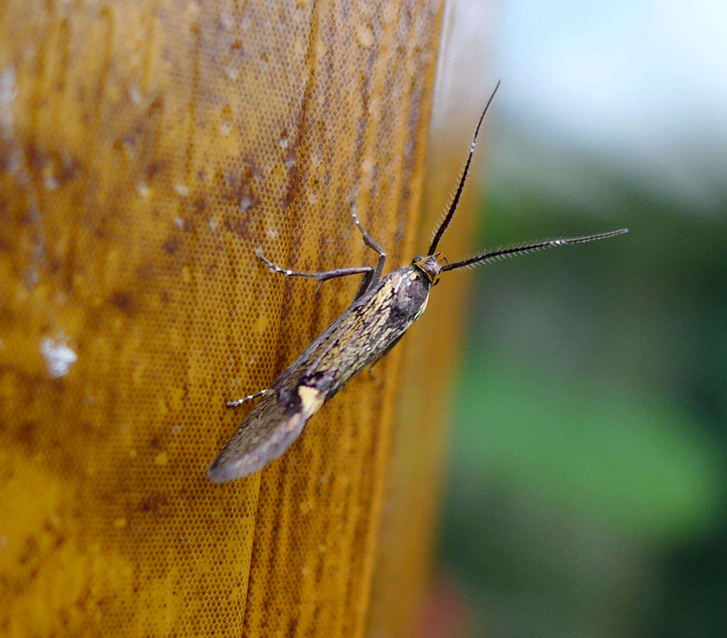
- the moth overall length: 12mm
